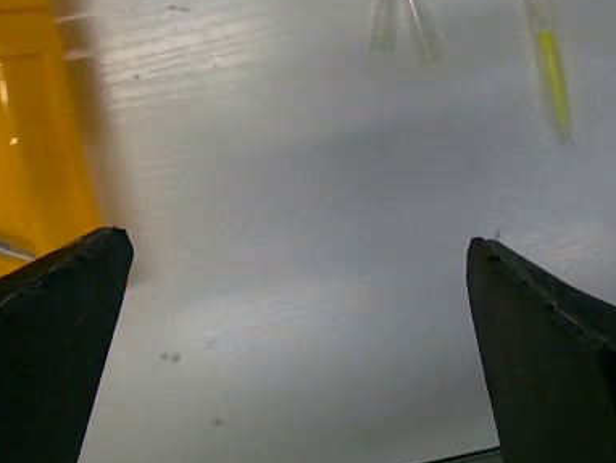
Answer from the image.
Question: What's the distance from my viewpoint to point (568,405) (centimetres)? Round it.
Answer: 9 centimeters

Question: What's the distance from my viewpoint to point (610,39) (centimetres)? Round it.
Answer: 27 centimeters

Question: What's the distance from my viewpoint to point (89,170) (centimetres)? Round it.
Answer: 28 centimeters

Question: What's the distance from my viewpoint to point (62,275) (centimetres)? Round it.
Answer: 12 centimeters

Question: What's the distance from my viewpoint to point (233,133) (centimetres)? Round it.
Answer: 28 centimeters

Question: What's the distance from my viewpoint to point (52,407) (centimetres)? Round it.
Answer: 12 centimeters

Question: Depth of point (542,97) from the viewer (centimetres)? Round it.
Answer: 28 centimeters

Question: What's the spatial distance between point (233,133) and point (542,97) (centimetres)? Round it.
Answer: 14 centimeters

